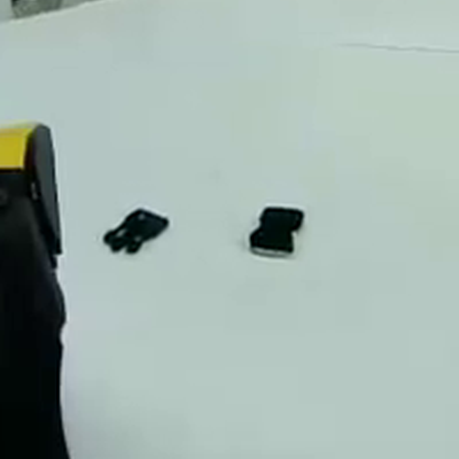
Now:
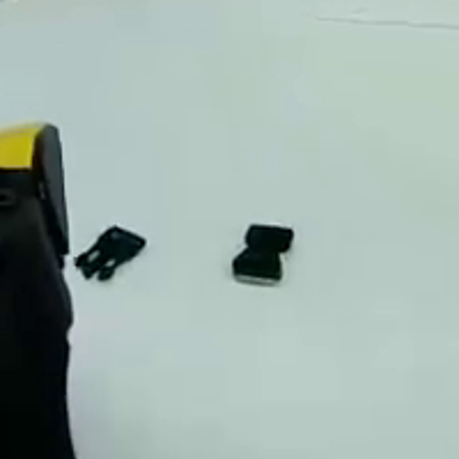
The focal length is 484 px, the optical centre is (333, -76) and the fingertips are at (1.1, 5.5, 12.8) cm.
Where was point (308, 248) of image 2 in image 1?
[317, 233]
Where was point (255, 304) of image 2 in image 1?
[267, 281]
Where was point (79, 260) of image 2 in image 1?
[107, 237]
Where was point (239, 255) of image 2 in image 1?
[255, 232]
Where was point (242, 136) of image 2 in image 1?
[254, 139]
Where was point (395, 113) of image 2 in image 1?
[398, 122]
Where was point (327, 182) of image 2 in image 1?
[334, 184]
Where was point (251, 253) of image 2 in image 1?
[265, 231]
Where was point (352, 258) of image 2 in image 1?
[356, 239]
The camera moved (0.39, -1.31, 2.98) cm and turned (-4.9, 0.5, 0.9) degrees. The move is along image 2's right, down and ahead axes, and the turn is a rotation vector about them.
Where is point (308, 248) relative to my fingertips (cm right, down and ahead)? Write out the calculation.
In image 1: (317, 233)
Lens distortion: too large to triangulate
Depth by eye ≈ 17.1 cm
Right of the camera ≈ -1.1 cm
Down from the camera ≈ 13.7 cm
From the fingertips = (right, down, depth) - fingertips = (-1.1, 13.7, 17.1) - (1.1, 5.5, 12.8) = (-2.2, 8.2, 4.3) cm
Would closing now pinch that exact spot? no
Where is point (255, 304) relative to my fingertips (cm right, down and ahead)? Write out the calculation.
In image 1: (267, 281)
Lens distortion: too large to triangulate
Depth by eye ≈ 14.0 cm
Right of the camera ≈ -2.9 cm
Down from the camera ≈ 14.5 cm
From the fingertips = (right, down, depth) - fingertips = (-2.9, 14.5, 14.0) - (1.1, 5.5, 12.8) = (-4.0, 9.0, 1.2) cm
Would closing now pinch that exact spot? no
